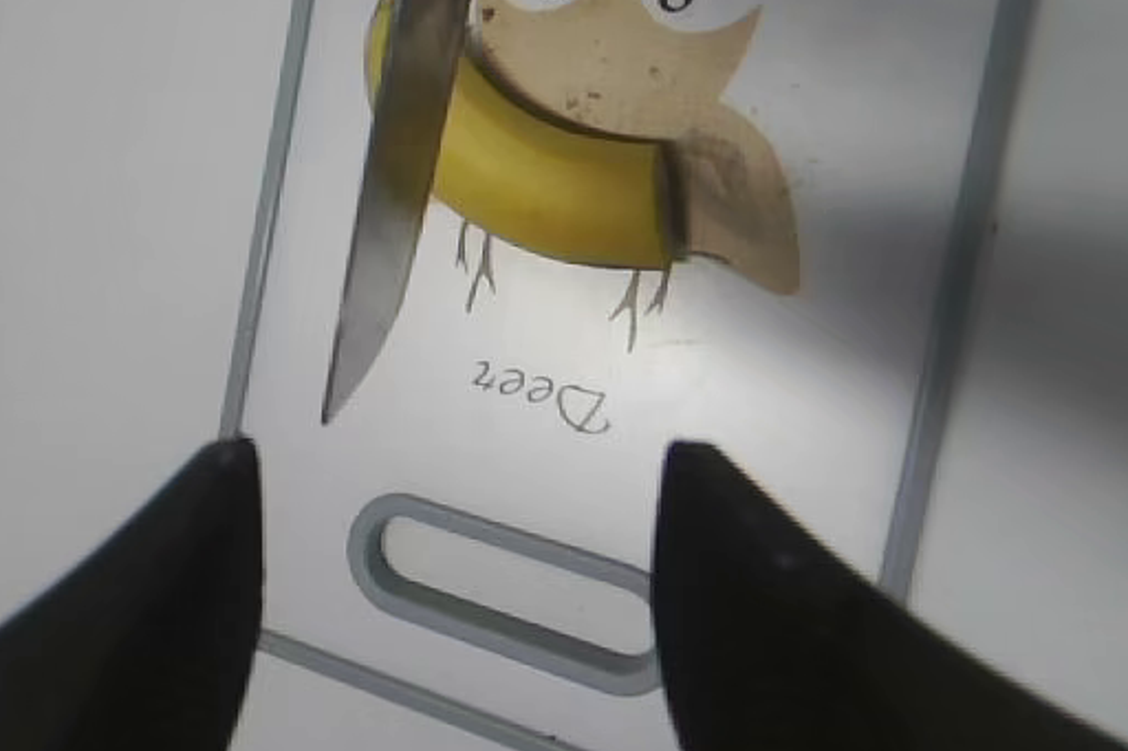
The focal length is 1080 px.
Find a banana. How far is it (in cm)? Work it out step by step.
Pixel: (569, 197)
Opposite edges: (529, 249), (582, 132)
Size in the image = √((582 − 529)² + (249 − 132)²) = 128 px
Real size ≈ 3.6 cm
Depth = focal length × real size / size in the image = 1080 × 3.6 / 128 = 30.4 cm
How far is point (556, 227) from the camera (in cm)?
30.4
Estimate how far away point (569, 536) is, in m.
0.329
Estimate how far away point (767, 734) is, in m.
0.085
